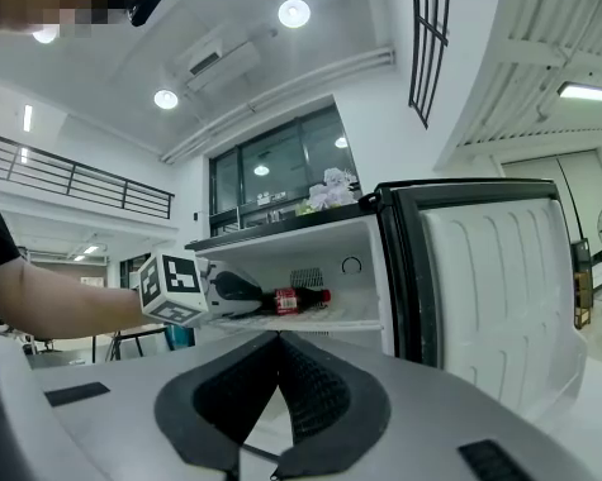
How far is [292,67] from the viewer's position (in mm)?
3028

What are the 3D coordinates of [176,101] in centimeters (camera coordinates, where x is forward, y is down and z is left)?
(289.3, -287.4, 247.4)

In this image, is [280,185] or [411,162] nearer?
[411,162]

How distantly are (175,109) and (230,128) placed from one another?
1344 mm

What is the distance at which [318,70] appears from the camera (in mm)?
2987

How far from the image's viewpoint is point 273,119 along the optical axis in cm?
372.6

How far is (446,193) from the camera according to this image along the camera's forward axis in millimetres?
212

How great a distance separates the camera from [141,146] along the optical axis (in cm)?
346.9

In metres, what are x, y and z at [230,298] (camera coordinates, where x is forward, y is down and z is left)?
(0.308, 0.101, 0.121)

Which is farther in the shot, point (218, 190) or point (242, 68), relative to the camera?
point (218, 190)

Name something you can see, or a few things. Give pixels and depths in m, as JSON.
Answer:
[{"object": "drink", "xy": [276, 296], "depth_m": 0.429}]

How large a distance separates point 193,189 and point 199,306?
4739mm

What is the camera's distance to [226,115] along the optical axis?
3.527 metres

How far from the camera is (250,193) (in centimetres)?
397.9

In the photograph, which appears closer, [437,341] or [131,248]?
[437,341]

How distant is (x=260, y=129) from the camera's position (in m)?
3.932

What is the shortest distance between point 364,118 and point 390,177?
1242 mm

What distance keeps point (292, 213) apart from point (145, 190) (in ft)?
11.599
